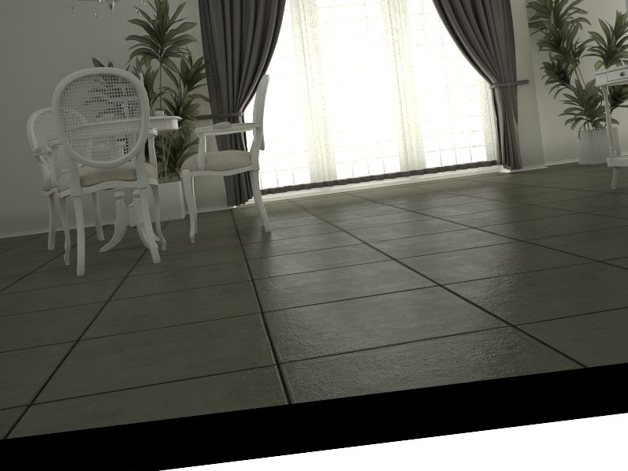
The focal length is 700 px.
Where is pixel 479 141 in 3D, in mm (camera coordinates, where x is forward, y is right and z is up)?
(7380, 1773, 1003)

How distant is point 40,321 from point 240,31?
15.8 feet

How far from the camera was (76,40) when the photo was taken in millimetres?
6720

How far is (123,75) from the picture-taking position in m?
3.54

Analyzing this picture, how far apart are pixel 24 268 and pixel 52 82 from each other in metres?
3.14

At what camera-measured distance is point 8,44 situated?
664 centimetres

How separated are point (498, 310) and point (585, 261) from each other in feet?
2.28

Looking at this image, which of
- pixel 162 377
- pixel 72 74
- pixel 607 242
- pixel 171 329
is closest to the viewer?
pixel 162 377

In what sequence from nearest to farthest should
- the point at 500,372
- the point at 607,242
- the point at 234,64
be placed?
1. the point at 500,372
2. the point at 607,242
3. the point at 234,64

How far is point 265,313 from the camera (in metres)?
2.32

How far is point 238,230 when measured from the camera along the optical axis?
495 centimetres

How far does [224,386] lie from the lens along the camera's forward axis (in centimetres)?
165

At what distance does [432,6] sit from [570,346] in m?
6.16

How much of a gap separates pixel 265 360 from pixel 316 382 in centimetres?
25

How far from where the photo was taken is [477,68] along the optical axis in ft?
23.2

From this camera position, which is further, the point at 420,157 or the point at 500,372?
the point at 420,157

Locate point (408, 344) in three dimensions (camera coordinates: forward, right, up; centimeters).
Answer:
(180, 24, -27)

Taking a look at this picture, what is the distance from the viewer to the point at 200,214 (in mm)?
6787

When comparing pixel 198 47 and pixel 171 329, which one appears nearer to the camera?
pixel 171 329

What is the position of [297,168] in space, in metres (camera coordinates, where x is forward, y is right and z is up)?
(7.07, -0.17, 0.68)

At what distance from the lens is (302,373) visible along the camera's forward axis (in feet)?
5.49

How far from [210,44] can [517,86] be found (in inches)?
131

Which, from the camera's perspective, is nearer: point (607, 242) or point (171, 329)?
point (171, 329)
